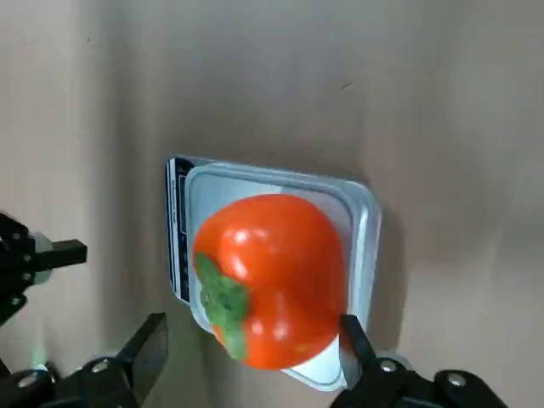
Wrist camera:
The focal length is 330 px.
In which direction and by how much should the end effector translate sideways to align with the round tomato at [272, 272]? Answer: Right by 0.8 cm
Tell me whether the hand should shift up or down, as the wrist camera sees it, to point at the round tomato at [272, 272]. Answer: Up
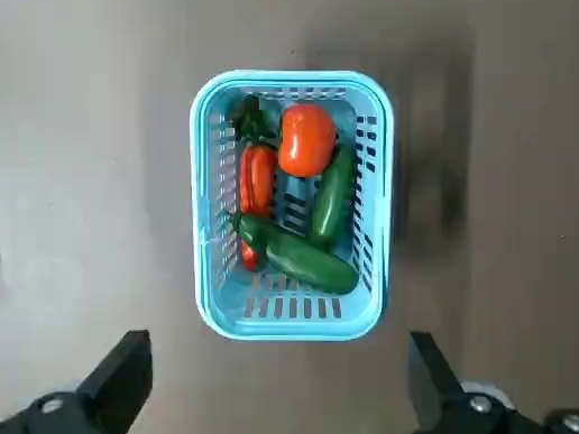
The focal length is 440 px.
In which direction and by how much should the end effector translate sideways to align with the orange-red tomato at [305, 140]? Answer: Right by 0.6 cm
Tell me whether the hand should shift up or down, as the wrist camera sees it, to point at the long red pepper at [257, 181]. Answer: Up
